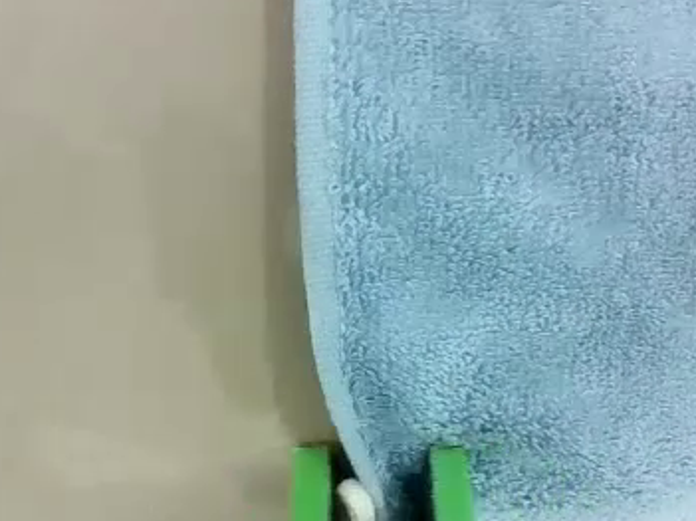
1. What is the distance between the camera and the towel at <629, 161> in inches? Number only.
5
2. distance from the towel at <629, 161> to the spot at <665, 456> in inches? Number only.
3
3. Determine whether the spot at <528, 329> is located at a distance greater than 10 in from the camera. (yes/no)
no
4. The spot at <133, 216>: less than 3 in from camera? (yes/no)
no
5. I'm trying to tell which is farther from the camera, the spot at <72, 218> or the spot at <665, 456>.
spot at <665, 456>
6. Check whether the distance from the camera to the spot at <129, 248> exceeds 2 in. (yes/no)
yes
